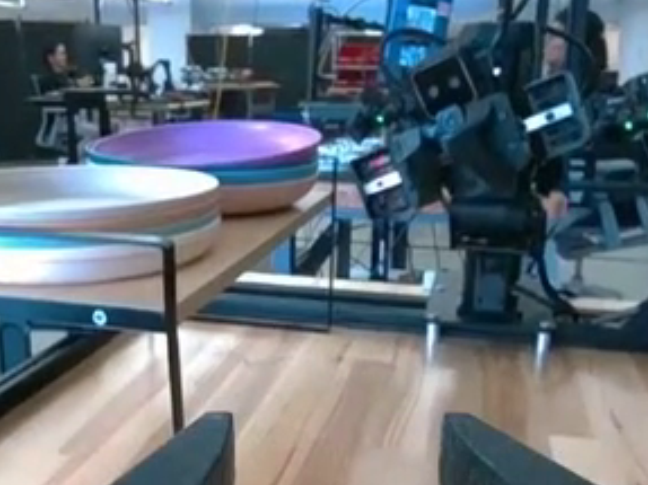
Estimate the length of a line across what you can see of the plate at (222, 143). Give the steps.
Real size ≈ 20.1 cm
Edge pixels: (86, 147), (319, 141)
Size in pixels = sqrt((319 - 86)^2 + (147 - 141)^2) = 233 px
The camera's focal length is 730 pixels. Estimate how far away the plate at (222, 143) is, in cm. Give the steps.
Distance from the camera = focal length * real size / size in pixels = 730 * 20.1 / 233 = 63.0 cm
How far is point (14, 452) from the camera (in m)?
0.518
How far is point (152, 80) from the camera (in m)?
4.297
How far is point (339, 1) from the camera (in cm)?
408.4
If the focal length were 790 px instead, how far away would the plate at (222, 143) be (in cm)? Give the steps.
Distance from the camera = focal length * real size / size in pixels = 790 * 20.1 / 233 = 68.2 cm
